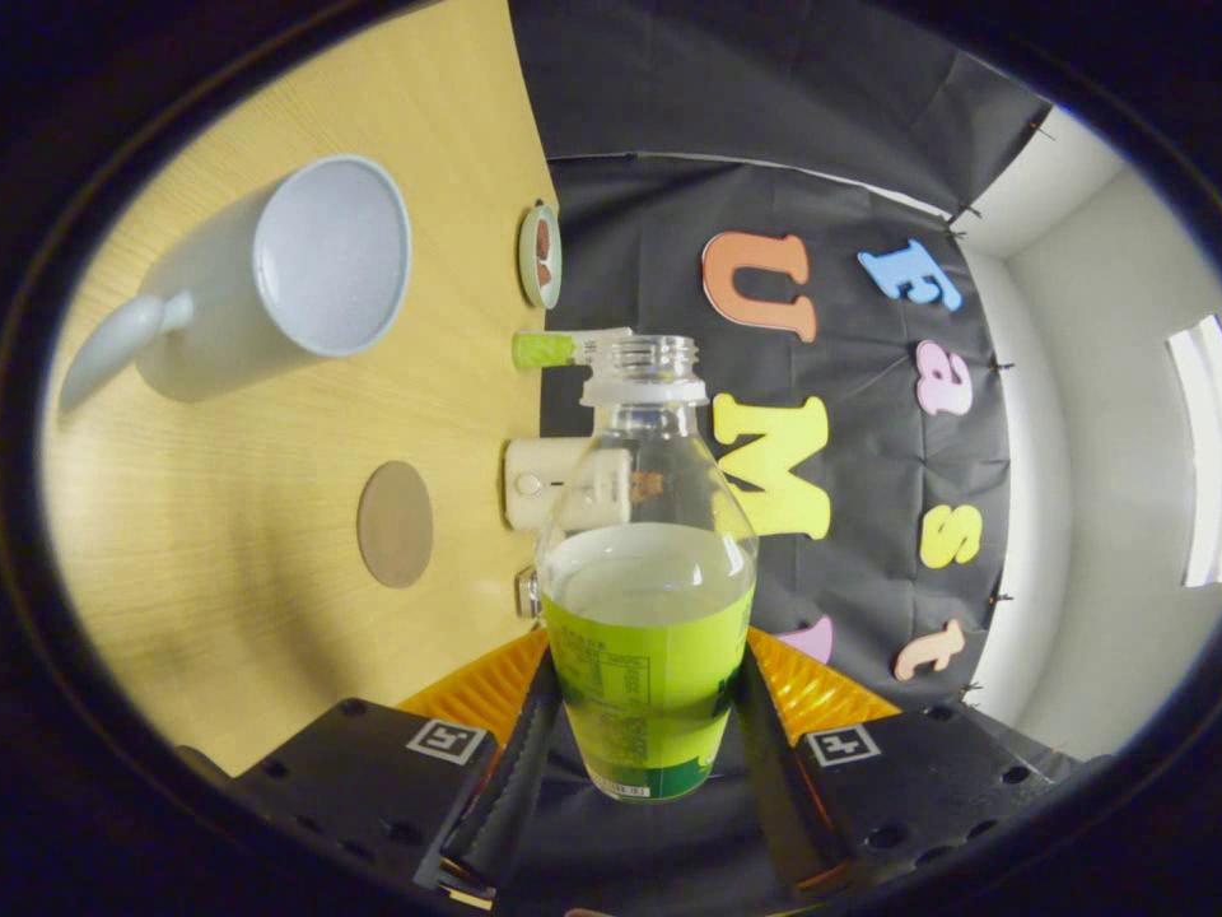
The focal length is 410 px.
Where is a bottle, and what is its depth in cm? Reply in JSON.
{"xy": [646, 545], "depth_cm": 9.5}
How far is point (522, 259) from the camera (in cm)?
57.5
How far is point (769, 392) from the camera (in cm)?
86.5
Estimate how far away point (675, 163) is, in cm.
78.3
